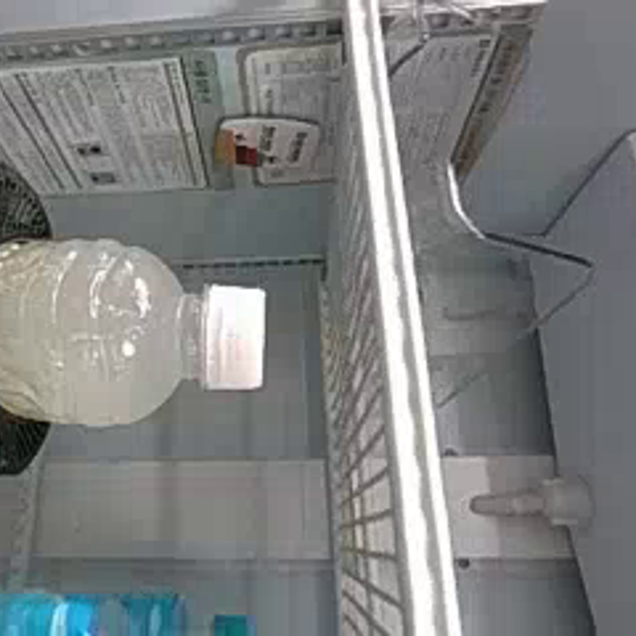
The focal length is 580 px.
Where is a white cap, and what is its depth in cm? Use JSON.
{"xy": [231, 306], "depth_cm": 16.4}
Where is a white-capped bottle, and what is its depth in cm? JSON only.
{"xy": [62, 324], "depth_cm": 14.7}
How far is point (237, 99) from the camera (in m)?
0.365
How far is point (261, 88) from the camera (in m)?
0.355
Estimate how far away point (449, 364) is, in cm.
53.9
